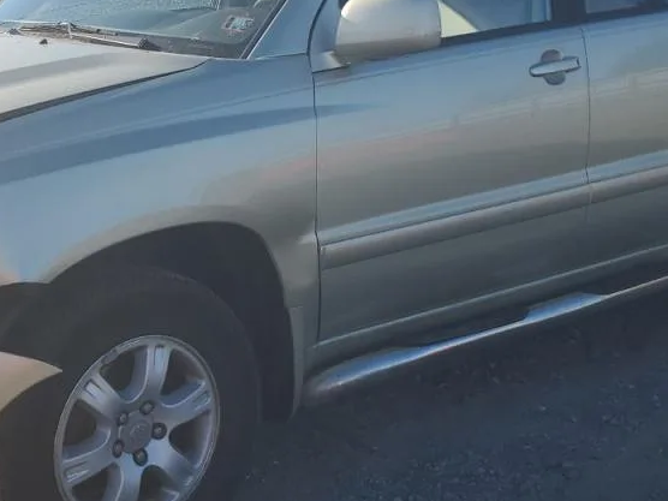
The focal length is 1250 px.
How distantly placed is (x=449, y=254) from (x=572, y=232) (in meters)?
0.63

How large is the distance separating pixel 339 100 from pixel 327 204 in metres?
0.31

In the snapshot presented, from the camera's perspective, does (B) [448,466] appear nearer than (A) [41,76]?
No

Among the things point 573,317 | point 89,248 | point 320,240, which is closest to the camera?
point 89,248

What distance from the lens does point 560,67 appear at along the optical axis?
426cm

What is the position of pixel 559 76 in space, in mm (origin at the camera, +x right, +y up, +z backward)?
(748, 583, -4233)

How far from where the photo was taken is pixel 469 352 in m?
4.17

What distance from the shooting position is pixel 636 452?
427 centimetres

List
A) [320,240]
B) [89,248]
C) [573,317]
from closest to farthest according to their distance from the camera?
[89,248]
[320,240]
[573,317]

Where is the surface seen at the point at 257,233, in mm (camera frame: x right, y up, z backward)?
(-211, 47, -3436)

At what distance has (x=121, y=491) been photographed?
3.24m

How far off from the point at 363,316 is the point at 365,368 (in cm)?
16

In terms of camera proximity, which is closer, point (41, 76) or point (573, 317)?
point (41, 76)

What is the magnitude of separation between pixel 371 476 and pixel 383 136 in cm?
111

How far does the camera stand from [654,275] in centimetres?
487

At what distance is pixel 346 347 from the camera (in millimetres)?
3820

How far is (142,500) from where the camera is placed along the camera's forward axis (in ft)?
10.9

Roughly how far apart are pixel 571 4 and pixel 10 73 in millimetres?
2011

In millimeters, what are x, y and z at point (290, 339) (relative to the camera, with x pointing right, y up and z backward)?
(-128, -256, -3618)

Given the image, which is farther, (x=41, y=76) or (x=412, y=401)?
(x=412, y=401)

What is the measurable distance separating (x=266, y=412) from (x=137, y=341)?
712mm

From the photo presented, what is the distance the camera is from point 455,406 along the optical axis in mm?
4591

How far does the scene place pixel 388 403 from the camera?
462 centimetres
